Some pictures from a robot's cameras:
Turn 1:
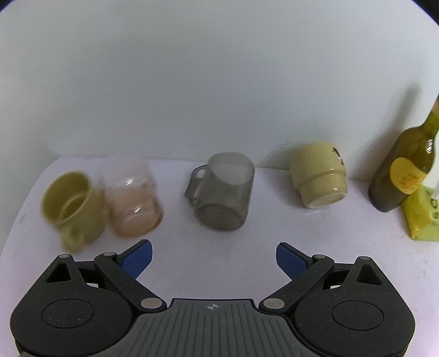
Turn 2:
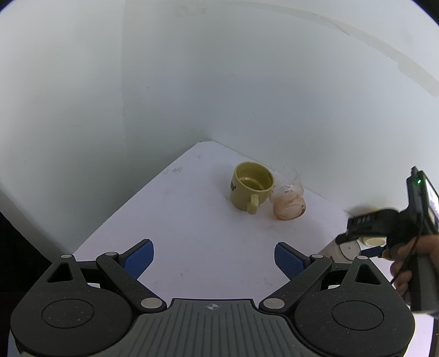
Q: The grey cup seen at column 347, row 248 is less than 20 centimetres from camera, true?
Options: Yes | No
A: No
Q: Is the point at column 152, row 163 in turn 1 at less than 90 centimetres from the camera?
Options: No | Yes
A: Yes
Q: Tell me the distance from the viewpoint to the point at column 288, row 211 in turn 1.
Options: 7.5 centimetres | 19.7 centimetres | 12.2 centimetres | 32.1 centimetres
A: 32.1 centimetres
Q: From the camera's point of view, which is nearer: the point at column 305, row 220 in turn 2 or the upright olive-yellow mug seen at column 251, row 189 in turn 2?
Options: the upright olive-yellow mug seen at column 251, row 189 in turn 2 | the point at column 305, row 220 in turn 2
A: the upright olive-yellow mug seen at column 251, row 189 in turn 2
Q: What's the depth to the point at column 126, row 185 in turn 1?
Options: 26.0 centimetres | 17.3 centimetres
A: 26.0 centimetres
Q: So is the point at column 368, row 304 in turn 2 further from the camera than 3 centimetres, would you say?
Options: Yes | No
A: Yes
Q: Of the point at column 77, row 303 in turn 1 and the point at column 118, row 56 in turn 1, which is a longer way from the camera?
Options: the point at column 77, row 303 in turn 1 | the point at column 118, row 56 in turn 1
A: the point at column 118, row 56 in turn 1
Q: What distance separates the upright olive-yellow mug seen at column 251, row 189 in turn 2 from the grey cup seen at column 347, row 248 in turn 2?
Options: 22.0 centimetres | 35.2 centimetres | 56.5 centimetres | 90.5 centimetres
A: 22.0 centimetres
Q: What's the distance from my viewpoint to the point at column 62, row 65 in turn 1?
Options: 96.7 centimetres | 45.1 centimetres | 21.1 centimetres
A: 21.1 centimetres
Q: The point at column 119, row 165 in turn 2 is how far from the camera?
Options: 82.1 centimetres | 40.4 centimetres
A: 82.1 centimetres
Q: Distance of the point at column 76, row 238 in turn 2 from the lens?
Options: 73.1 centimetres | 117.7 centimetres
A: 73.1 centimetres
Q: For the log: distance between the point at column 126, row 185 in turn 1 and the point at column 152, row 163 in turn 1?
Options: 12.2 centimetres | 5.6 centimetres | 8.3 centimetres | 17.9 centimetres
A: 12.2 centimetres
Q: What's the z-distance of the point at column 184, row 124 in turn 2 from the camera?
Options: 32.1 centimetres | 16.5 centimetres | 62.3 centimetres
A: 62.3 centimetres
